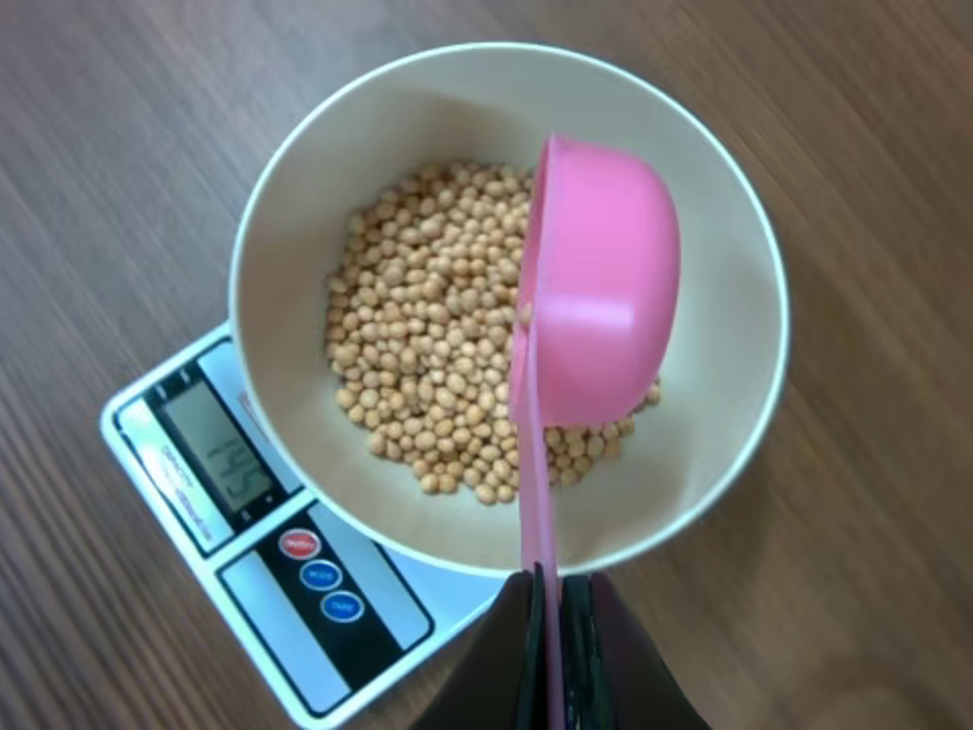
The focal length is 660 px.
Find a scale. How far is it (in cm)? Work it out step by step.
Location: (341, 611)
Edge pixels: (174, 358), (410, 667)
Apparent size = √((410 − 174)² + (667 − 358)²) = 389 px
Physical size ≈ 15.2 cm
Depth = focal length × physical size / apparent size = 660 × 15.2 / 389 = 25.8 cm
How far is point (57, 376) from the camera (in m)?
0.266
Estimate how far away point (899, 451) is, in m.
0.319
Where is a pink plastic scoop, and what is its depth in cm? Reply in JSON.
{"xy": [599, 272], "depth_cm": 13.3}
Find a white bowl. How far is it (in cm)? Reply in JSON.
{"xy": [469, 102], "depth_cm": 23.0}
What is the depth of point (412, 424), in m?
0.234
